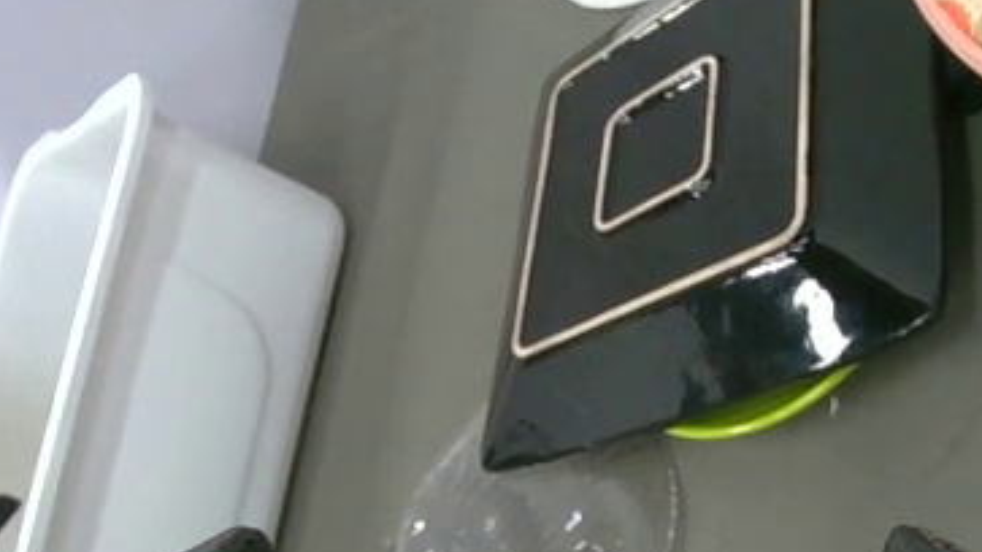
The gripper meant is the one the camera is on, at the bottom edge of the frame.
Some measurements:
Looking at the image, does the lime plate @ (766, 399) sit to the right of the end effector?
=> Yes
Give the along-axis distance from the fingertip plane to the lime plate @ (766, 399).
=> It's 5.6in.
